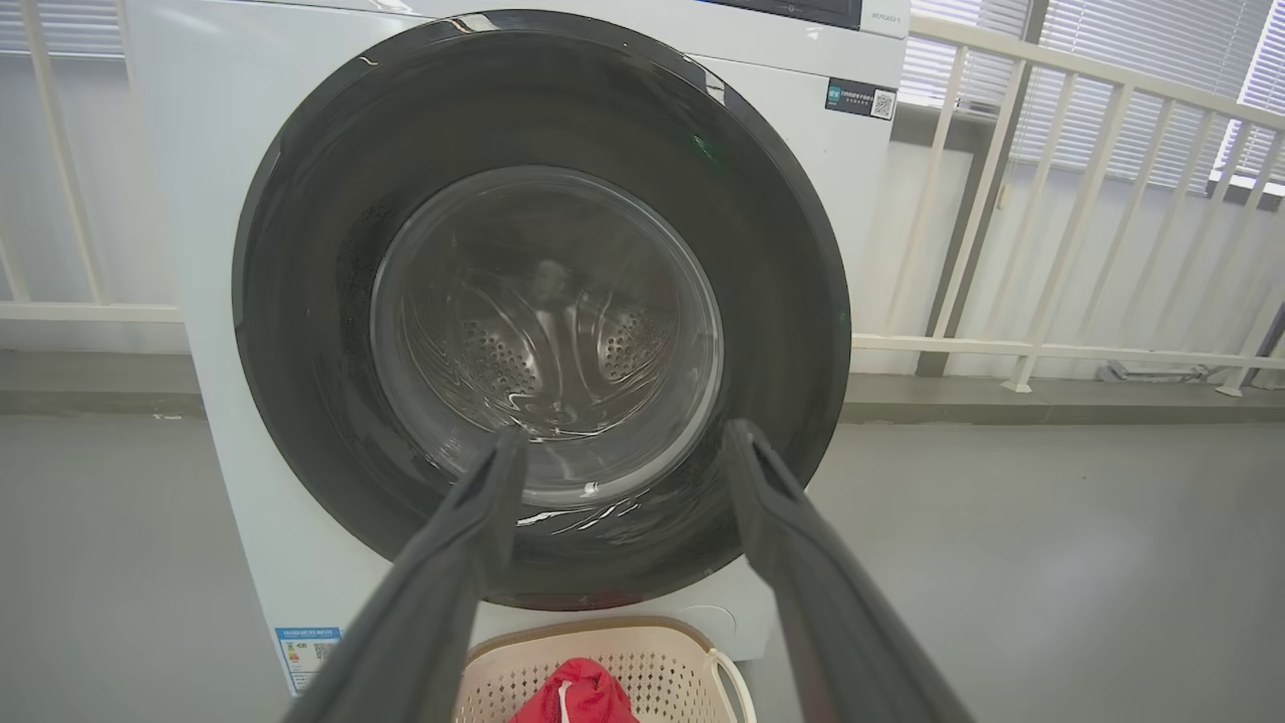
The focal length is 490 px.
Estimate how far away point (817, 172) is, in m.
0.44
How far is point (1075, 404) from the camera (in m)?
1.66
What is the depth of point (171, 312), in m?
1.23
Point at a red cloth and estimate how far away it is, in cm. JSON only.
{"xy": [595, 694], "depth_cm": 42.0}
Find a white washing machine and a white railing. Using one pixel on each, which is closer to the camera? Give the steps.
White washing machine: at (519, 212), depth ≈ 42.1 cm
White railing: at (1130, 83), depth ≈ 140.0 cm
Depths: 42.1 < 140.0
Closer: white washing machine
